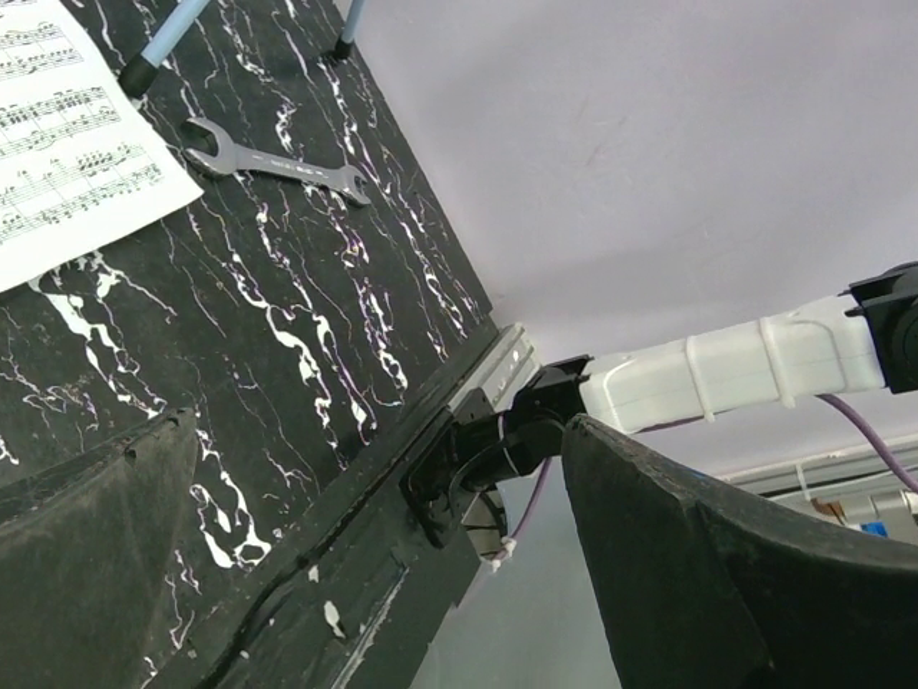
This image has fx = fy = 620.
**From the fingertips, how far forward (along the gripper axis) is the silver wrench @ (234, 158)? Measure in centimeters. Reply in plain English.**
The silver wrench @ (234, 158) is 34.1 centimetres ahead.

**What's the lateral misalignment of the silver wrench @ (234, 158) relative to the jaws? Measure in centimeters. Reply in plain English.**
I'd say 11.6 centimetres to the left.

